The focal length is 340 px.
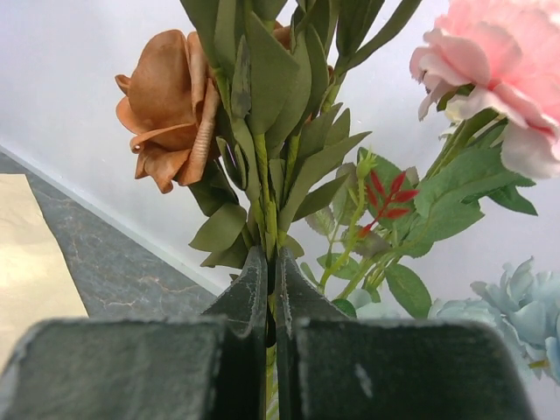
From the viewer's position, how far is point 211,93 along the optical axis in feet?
0.36

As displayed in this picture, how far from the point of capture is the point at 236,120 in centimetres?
11.0

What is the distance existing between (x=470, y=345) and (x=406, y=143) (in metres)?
0.44

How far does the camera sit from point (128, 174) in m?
0.62

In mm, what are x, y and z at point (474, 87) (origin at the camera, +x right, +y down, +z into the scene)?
(66, -42, 114)

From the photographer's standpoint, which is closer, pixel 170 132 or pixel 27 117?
pixel 170 132

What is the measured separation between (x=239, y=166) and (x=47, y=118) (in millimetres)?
690

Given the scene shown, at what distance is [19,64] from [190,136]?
0.71 metres

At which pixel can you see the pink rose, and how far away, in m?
[490,79], 0.105 m

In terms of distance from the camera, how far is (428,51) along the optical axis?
4.60 inches

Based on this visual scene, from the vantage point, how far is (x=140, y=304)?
56.1cm

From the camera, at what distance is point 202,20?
0.323 ft

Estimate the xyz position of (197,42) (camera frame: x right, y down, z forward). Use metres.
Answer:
(-0.026, -0.053, 0.108)

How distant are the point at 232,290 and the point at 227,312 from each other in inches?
0.65

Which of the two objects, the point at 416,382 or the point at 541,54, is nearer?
the point at 416,382

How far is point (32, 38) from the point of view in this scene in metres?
0.57

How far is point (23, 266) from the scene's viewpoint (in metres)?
0.52

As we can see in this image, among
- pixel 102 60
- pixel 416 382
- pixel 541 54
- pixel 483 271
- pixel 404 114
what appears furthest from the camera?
pixel 102 60
